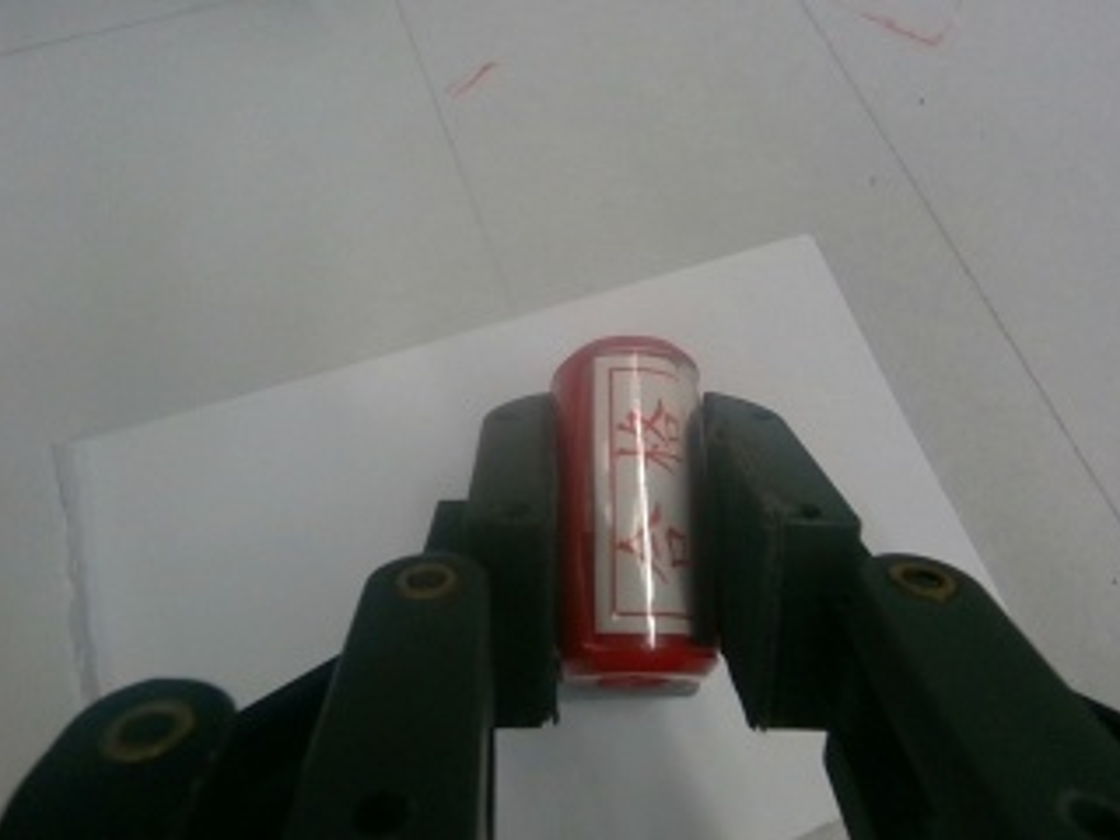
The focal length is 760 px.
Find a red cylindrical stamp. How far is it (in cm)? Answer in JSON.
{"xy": [635, 645], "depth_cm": 8.5}
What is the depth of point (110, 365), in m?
0.145
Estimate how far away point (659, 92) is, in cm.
17.2
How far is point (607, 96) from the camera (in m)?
0.172
